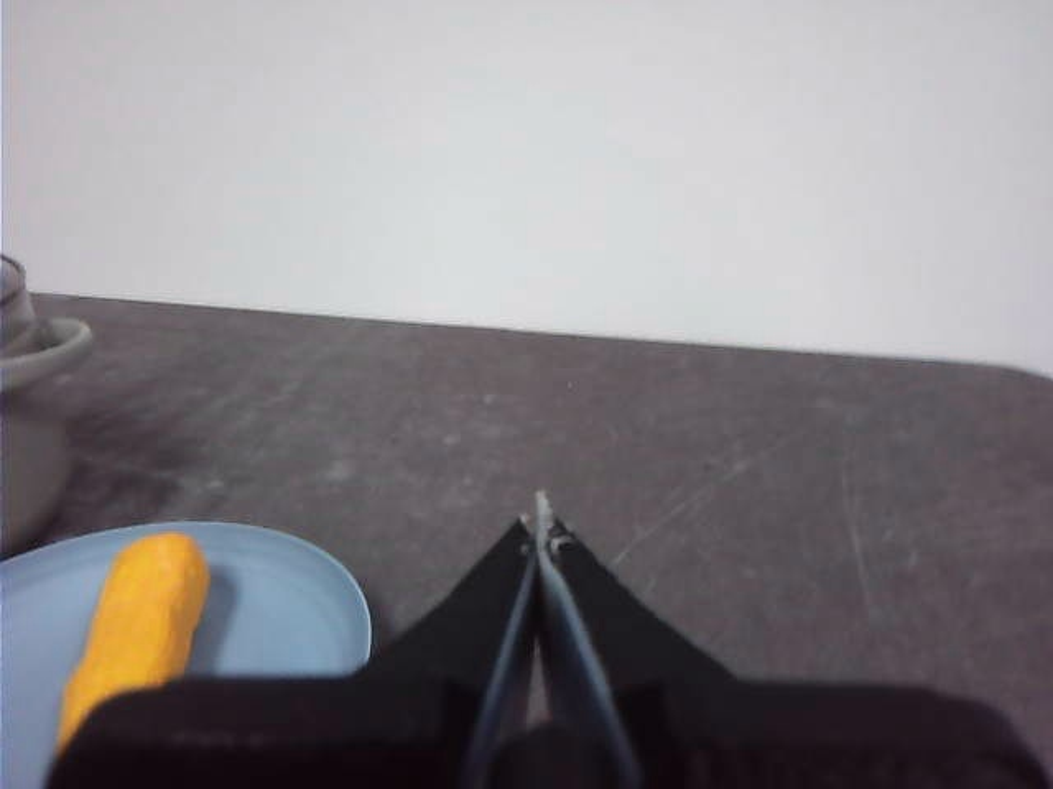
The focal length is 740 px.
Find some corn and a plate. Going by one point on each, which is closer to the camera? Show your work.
Corn: at (140, 633), depth: about 29.1 cm
Plate: at (280, 609), depth: about 35.7 cm
Comparison: 29.1 < 35.7
Closer to the camera: corn
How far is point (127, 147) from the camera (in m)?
0.745
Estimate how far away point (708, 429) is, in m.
0.577
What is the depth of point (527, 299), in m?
0.772
